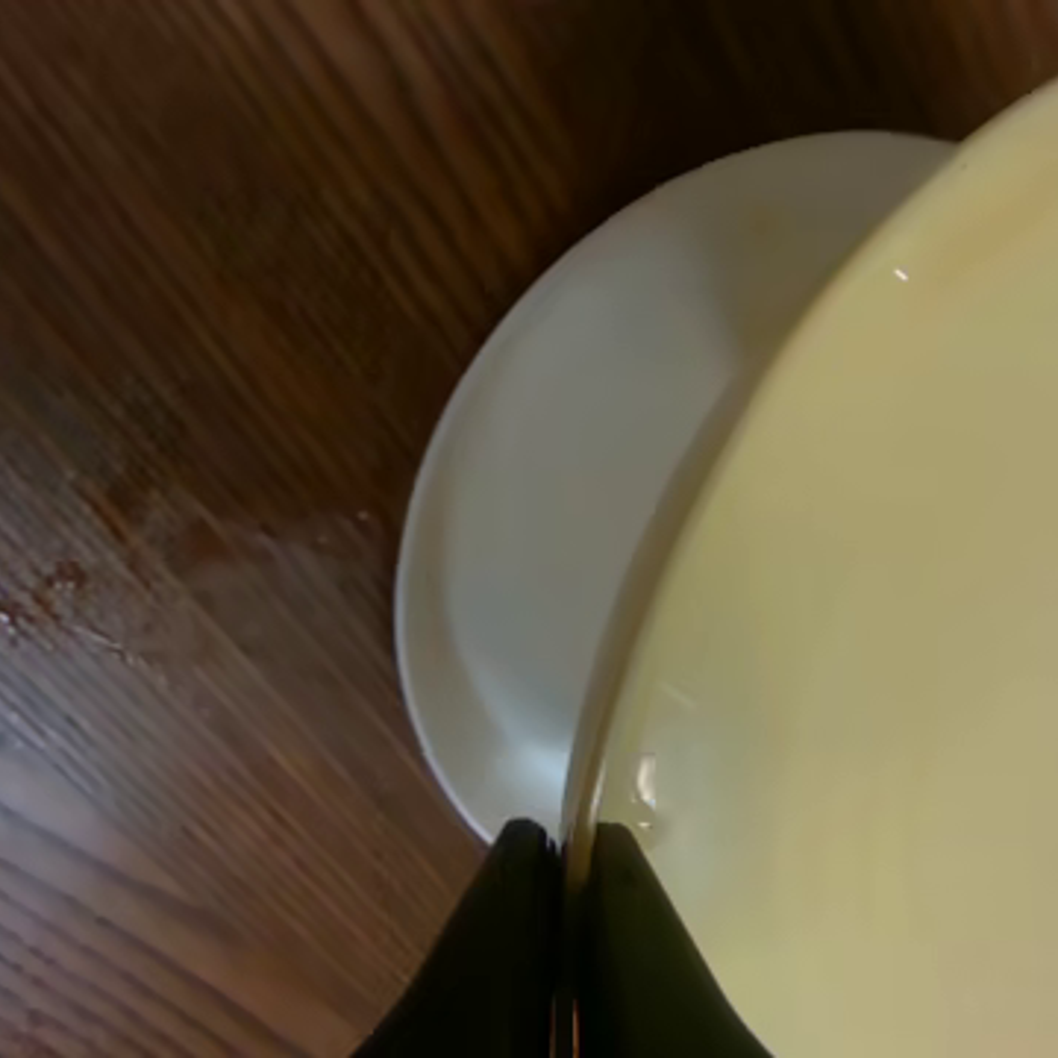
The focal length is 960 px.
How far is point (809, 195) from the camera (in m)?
0.192
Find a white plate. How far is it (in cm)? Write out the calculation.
Location: (668, 304)
Opposite edges: (424, 744), (777, 144)
Span in pixels = √((777 − 424)² + (744 − 144)²) = 696 px
Real span ≈ 14.5 cm
Depth = focal length × real span ÷ span in pixels = 960 × 14.5 ÷ 696 = 20.0 cm
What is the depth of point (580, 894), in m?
0.084
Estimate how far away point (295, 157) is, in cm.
17.4
